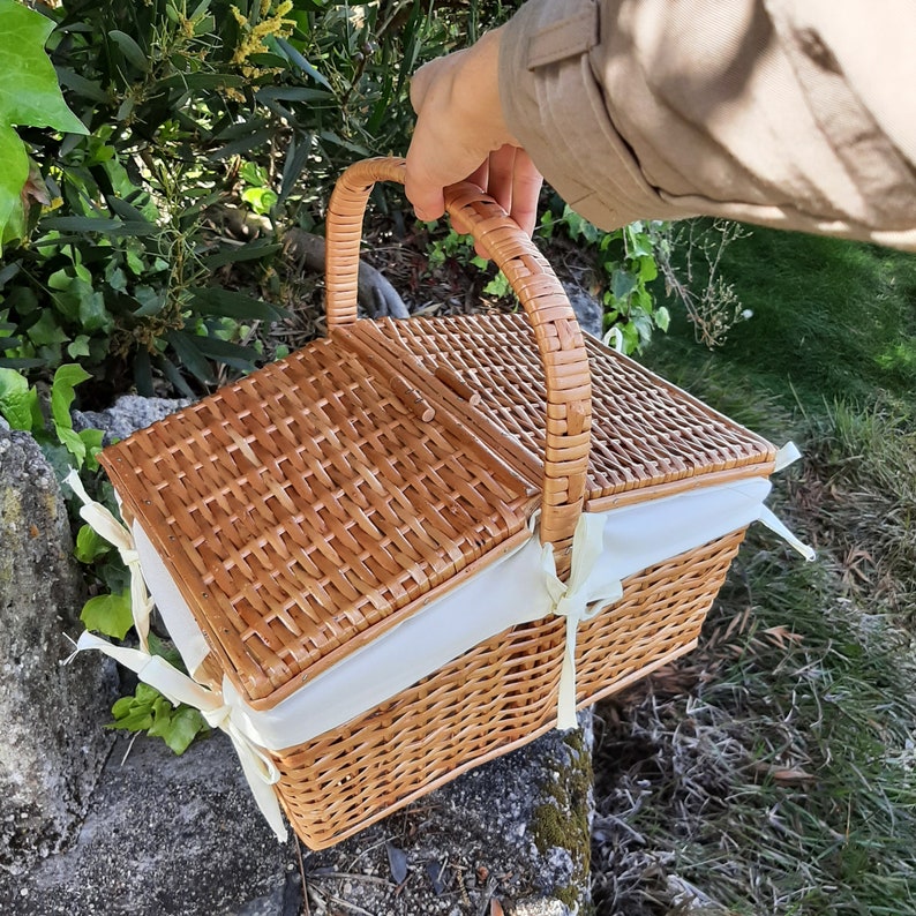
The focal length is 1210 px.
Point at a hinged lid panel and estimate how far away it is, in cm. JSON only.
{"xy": [313, 510], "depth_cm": 68.4}
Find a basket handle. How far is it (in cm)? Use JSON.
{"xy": [533, 302], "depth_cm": 62.5}
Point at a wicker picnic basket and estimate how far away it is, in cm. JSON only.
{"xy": [425, 524], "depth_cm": 66.6}
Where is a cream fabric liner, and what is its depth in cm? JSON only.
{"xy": [474, 607], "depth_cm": 65.9}
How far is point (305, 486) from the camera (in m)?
0.70
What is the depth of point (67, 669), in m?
0.79
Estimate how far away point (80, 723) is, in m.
0.80
